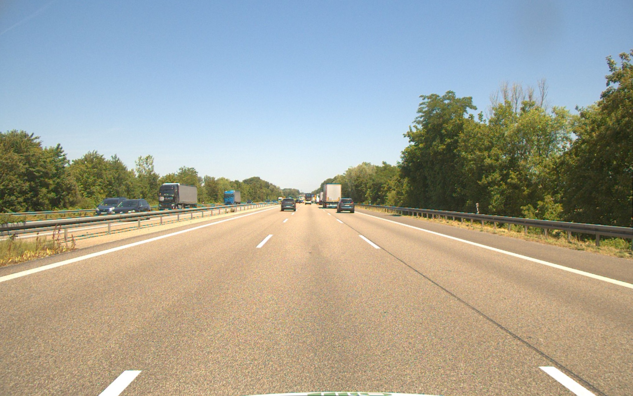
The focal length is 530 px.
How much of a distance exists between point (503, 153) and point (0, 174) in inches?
1433

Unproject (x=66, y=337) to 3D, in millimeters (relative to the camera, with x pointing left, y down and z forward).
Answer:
(2795, 1485, 5832)

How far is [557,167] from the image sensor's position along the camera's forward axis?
2738cm

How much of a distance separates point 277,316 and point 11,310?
142 inches

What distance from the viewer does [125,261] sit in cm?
1253

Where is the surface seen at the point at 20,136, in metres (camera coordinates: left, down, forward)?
(31.92, -5.89, 56.38)

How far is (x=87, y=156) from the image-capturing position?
257ft

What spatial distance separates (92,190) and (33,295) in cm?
7533

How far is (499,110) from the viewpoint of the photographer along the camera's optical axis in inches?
1687

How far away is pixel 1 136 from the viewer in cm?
5338

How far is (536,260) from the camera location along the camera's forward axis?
13757 mm

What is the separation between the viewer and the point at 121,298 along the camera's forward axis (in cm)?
804

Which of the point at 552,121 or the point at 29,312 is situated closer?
the point at 29,312

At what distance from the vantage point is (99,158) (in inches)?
3109

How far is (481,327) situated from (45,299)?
20.4ft

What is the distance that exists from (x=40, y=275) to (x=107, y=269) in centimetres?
132

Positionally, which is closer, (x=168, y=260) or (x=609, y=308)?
(x=609, y=308)

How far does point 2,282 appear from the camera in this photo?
9348 mm

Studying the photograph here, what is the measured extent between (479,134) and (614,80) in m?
17.2

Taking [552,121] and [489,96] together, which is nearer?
[552,121]

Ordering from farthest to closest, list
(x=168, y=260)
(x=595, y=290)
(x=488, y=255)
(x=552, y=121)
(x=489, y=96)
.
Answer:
1. (x=489, y=96)
2. (x=552, y=121)
3. (x=488, y=255)
4. (x=168, y=260)
5. (x=595, y=290)

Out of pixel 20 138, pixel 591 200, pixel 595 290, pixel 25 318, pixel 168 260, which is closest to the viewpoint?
pixel 25 318

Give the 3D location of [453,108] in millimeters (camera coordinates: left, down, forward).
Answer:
(-11981, -7454, 48394)
